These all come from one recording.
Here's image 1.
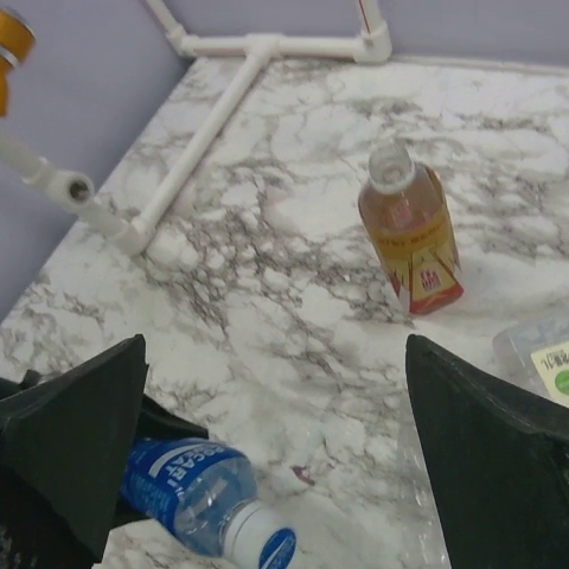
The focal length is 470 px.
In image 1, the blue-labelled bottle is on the left.
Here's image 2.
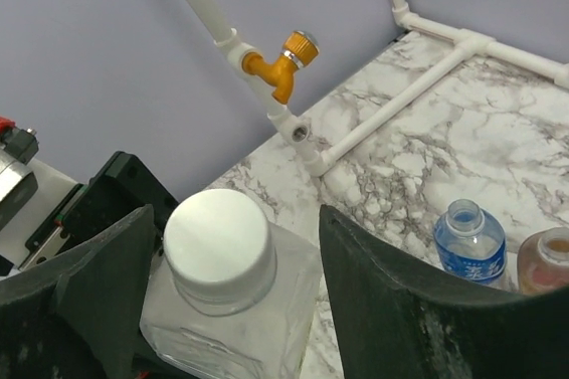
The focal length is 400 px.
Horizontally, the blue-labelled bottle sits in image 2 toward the right.
